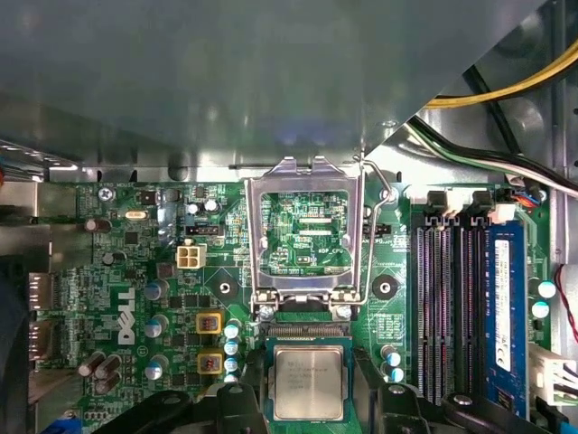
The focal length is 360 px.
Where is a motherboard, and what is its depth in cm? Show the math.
Position in the image: (163, 314)
Endpoints: (35, 311), (537, 303)
Size in pixels = sqrt((537 - 35)^2 + (311 - 303)^2) = 502 px
Real size ≈ 23.4 cm
Depth = focal length * real size / size in pixels = 360 * 23.4 / 502 = 16.8 cm
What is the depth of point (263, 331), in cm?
16.5
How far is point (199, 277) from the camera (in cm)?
16.7
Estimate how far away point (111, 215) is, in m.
0.168
